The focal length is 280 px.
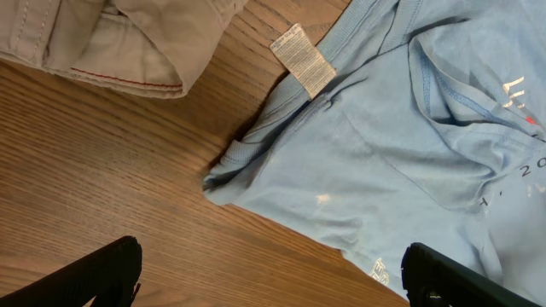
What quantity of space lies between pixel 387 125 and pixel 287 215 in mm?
117

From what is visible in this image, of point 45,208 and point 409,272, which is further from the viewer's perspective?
point 45,208

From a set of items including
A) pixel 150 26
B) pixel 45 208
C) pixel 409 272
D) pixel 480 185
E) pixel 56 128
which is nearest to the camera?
pixel 409 272

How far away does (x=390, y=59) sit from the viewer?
21.1 centimetres

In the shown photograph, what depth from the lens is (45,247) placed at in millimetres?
221

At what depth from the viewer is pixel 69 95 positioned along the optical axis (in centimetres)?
18.1

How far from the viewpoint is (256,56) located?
19.5 cm

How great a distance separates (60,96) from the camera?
0.594ft

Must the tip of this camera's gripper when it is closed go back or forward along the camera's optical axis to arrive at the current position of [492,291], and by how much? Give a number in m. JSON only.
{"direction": "back", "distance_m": 0.034}

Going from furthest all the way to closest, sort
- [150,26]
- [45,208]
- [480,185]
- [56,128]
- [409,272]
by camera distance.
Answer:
1. [480,185]
2. [45,208]
3. [56,128]
4. [150,26]
5. [409,272]

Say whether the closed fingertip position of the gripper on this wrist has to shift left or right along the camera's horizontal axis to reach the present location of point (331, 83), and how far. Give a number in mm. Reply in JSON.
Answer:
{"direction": "right", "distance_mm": 44}

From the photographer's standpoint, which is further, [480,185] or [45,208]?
[480,185]

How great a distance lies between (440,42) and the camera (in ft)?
0.690

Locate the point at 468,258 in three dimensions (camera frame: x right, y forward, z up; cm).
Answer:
(23.9, 33.6, -12.8)

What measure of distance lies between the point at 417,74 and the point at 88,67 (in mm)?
221

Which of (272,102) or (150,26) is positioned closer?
(150,26)

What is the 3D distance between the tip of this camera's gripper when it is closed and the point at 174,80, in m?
0.105

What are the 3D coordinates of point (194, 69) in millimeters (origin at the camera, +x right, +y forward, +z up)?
(-40, 139, 43)

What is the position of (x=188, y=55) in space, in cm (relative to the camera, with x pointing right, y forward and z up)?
(-4.1, 13.3, 4.8)

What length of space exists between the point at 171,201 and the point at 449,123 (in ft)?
0.834

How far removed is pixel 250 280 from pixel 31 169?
20.7 cm

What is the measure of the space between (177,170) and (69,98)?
3.39 inches

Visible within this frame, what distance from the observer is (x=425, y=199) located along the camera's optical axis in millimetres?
281

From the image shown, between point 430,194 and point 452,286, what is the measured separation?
0.777 ft

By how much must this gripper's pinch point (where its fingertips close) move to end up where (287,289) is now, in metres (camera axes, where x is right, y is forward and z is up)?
(0.015, 0.200, -0.111)

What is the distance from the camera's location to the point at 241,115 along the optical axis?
21.0 centimetres

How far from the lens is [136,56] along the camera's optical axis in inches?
5.47
